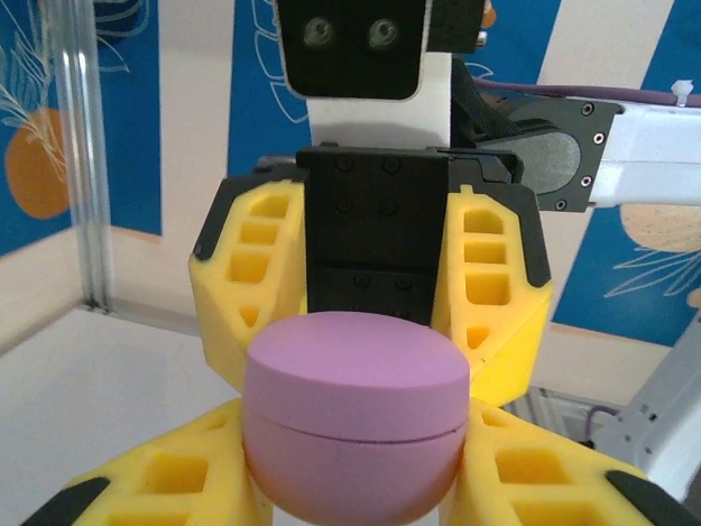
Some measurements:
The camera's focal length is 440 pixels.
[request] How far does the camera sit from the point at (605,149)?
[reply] 22.1cm
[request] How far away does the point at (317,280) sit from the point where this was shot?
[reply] 16.6cm
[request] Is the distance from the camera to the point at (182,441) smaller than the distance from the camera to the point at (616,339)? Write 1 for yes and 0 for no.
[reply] 1
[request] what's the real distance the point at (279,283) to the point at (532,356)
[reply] 6.5cm
